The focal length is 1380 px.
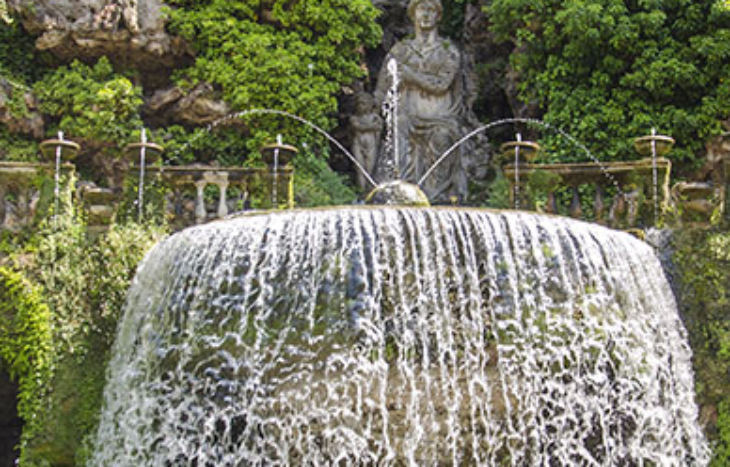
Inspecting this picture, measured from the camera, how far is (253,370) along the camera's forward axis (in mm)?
12288

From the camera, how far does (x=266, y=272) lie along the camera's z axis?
492 inches

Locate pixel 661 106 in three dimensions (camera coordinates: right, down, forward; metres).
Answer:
(4.06, -1.74, 18.87)

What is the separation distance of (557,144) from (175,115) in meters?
5.48

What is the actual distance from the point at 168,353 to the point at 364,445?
2.08 meters

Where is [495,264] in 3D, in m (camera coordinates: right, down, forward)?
(1.18, 0.28, 12.47)

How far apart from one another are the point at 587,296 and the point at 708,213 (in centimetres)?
210

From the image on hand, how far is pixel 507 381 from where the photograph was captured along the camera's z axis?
483 inches

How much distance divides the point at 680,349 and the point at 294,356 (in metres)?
3.86

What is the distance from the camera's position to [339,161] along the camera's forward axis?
68.3ft

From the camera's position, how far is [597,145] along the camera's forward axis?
1886 centimetres

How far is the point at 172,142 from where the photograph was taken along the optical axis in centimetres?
1944

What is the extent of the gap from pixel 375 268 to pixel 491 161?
8638 millimetres

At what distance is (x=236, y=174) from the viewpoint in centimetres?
1543

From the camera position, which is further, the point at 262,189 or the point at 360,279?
the point at 262,189

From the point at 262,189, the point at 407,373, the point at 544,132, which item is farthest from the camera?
the point at 544,132

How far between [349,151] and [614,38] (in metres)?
4.28

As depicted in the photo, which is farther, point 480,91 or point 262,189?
point 480,91

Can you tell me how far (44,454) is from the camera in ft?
44.2

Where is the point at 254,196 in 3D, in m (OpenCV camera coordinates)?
(-1.22, -0.41, 15.35)

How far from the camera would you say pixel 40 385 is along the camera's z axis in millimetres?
13641

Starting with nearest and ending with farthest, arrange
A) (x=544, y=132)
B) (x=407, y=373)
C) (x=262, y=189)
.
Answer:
(x=407, y=373) < (x=262, y=189) < (x=544, y=132)
